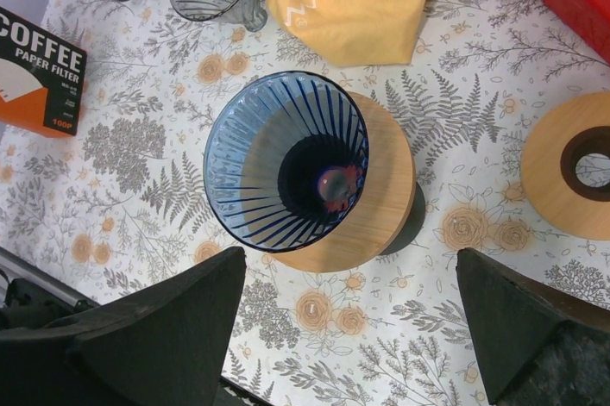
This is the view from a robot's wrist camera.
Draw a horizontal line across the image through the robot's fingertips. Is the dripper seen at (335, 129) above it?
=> yes
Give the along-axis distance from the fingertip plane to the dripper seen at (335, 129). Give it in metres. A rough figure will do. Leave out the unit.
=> 0.10
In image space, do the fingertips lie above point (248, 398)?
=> yes
